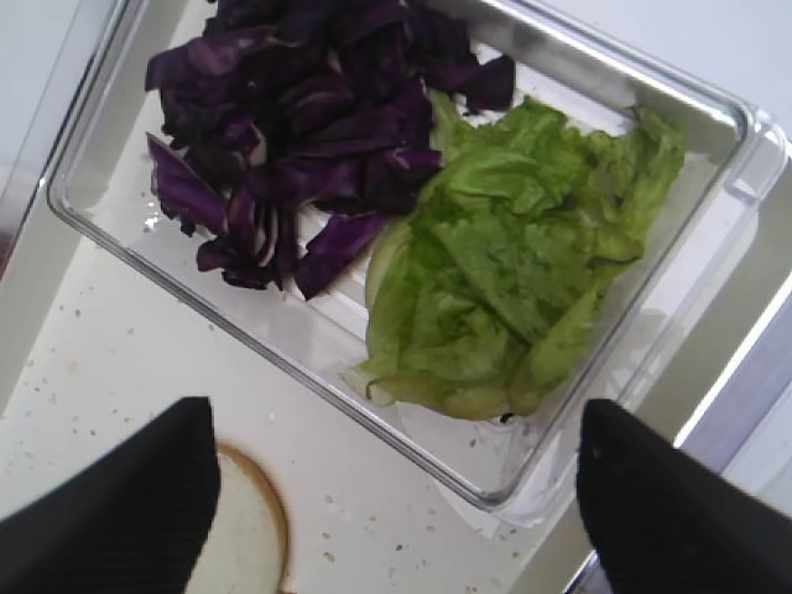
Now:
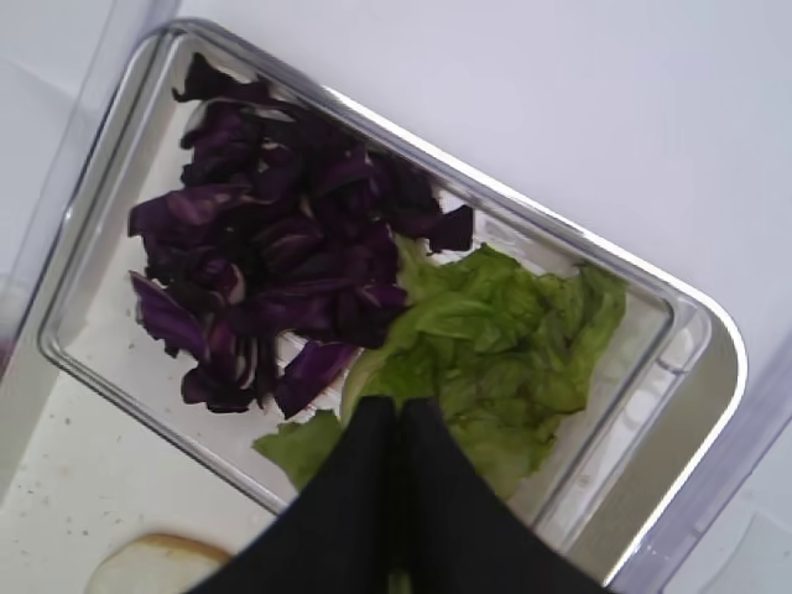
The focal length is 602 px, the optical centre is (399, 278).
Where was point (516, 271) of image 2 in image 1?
[562, 128]
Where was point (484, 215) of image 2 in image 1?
[527, 69]
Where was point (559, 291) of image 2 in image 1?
[610, 149]
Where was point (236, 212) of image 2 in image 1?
[260, 61]
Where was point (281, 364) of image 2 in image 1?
[303, 243]
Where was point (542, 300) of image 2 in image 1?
[591, 157]
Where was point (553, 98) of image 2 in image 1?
out of view
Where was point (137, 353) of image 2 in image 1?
[153, 238]
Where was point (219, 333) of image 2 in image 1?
[238, 203]
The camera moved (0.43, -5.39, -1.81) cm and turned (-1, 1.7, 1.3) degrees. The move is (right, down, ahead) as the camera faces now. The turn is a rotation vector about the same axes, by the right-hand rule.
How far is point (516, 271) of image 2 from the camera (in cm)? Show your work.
Match in image 1: (562, 128)
Lens distortion: small
Without the rotation = (562, 128) rotated by (1, -1.7, -1.3) degrees = (540, 115)
Shift in y = 115 - 271 = -156 px
Pixels from centre = 115 - 278 = -163 px
Depth = (focal length · move down - pixels from centre · move ahead) / shift = (602 · (-5.39) - (-163) · (-1.81)) / (-156) = (-3244.78 - 295.03) / (-156) = -3539.81 / (-156) = 22.7 cm
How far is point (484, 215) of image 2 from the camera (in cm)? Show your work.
Match in image 1: (527, 69)
Lens distortion: small
Without the rotation = (527, 69) rotated by (1, -1.7, -1.3) degrees = (504, 56)
Shift in y = 56 - 215 = -159 px
Pixels from centre = 56 - 278 = -222 px
Depth = (focal length · move down - pixels from centre · move ahead) / shift = (602 · (-5.39) - (-222) · (-1.81)) / (-159) = (-3244.78 - 401.82) / (-159) = -3646.6 / (-159) = 22.9 cm
